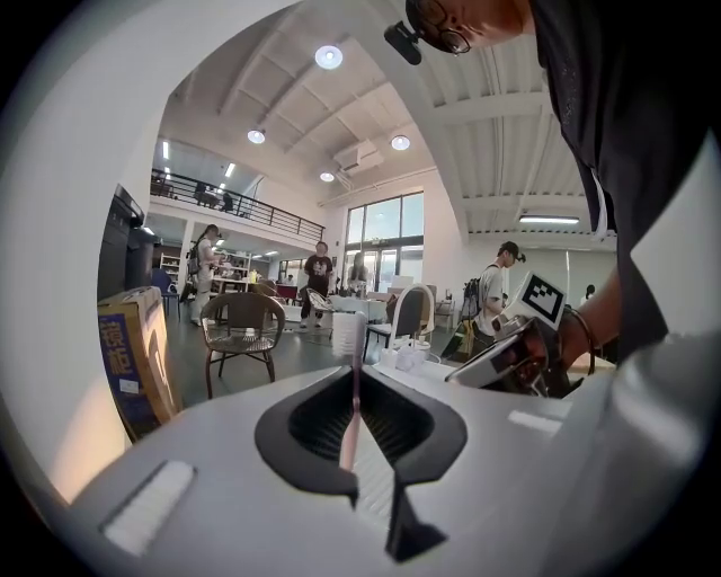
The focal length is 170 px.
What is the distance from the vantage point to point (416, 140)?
4.30 meters

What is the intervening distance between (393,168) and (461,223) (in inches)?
146.81

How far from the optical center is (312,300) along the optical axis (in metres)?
2.31

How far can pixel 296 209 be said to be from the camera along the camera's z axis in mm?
6530

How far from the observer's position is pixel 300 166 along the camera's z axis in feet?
19.22

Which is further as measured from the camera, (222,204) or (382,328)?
(222,204)

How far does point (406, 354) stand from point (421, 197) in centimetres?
616.9

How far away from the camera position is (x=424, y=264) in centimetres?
495.9

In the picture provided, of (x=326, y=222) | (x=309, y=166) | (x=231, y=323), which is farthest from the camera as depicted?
(x=326, y=222)

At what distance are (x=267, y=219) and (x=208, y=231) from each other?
13.436 ft

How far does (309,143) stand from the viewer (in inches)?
202.42

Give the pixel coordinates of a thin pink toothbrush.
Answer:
[350, 440]

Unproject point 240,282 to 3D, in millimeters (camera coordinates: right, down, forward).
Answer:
(-2074, -46, 2667)

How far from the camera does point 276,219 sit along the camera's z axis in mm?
5844

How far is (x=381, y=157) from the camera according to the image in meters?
5.04

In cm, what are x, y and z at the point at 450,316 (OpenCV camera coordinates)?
(241.8, 81.8, 408.7)

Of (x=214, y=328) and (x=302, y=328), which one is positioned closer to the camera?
(x=214, y=328)

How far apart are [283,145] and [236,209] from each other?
9.905 feet
